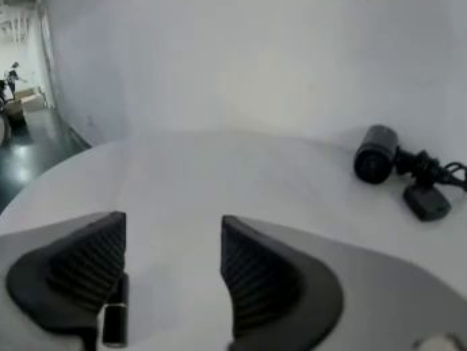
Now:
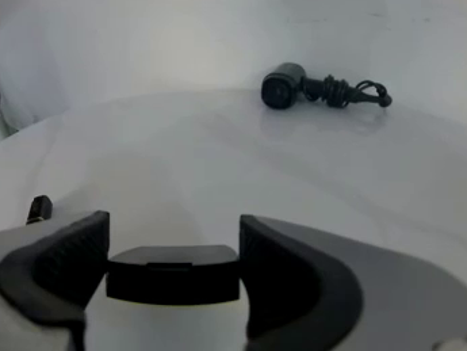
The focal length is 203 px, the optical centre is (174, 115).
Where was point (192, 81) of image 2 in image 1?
[270, 123]
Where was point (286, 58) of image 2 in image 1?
[379, 120]
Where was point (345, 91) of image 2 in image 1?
[437, 172]
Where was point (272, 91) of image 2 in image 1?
[367, 163]
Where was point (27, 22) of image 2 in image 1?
[95, 27]
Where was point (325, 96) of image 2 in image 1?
[416, 174]
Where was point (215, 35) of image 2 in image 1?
[306, 80]
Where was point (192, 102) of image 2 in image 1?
[273, 153]
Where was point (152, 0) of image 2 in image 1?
[237, 28]
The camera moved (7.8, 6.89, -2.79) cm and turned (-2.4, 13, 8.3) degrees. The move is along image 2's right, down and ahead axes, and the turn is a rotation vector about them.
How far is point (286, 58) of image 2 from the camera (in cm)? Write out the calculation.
Same point in image 1: (379, 120)
Lens distortion: too large to triangulate
Depth ≈ 41.5 cm
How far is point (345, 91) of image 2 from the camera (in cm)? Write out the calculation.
Same point in image 1: (437, 172)
Lens distortion: too large to triangulate
Depth ≈ 31.1 cm
